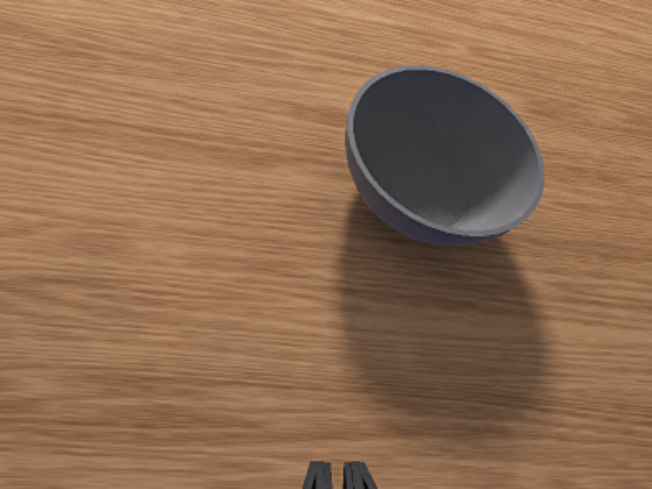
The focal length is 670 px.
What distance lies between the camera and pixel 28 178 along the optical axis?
0.325 m

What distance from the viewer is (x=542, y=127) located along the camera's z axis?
1.474ft

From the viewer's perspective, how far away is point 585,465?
0.334 metres

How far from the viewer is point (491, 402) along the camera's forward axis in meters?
0.336

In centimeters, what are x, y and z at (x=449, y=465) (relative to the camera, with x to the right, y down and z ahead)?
(5.7, 10.3, 31.3)

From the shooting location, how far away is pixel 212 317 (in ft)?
1.038

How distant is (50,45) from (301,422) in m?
0.249

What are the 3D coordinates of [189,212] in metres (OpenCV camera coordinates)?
(-0.070, -0.016, 0.341)

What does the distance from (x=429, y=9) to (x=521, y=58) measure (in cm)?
7.4

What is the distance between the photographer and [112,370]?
29.1cm

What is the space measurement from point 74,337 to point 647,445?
0.948ft

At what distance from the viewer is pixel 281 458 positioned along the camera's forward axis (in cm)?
29.3

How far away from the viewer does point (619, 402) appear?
358 mm
